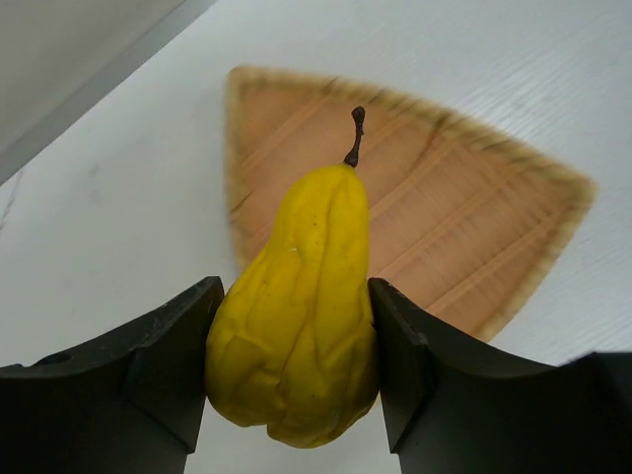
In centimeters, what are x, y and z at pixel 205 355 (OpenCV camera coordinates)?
(-3.3, 3.6, 11.7)

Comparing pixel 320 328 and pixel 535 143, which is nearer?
pixel 320 328

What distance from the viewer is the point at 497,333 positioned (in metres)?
0.255

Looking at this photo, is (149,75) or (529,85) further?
(149,75)

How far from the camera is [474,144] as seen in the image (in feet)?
0.837

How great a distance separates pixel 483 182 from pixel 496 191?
0.010m

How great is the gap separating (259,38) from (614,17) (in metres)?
0.244

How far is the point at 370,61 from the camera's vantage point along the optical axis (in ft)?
0.951

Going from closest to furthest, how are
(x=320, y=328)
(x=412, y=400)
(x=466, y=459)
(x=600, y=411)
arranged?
(x=600, y=411)
(x=466, y=459)
(x=412, y=400)
(x=320, y=328)

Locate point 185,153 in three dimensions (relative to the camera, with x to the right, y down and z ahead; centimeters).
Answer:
(-10.3, -6.5, 30.8)

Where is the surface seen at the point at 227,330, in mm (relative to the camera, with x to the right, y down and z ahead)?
(-25, 27, 112)

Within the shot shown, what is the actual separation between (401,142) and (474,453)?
22.9 centimetres

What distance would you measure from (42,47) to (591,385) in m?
0.369

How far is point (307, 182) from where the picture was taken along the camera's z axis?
0.135m

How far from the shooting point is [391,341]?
110mm

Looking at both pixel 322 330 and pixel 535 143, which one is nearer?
pixel 322 330

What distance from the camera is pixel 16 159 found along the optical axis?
13.03 inches

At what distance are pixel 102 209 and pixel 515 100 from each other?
1.056ft

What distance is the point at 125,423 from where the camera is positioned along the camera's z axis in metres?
0.074

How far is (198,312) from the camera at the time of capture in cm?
12.1

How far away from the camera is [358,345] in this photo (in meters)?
0.111

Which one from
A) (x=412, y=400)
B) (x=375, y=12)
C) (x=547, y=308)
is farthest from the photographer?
(x=375, y=12)

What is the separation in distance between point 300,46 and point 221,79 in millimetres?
66
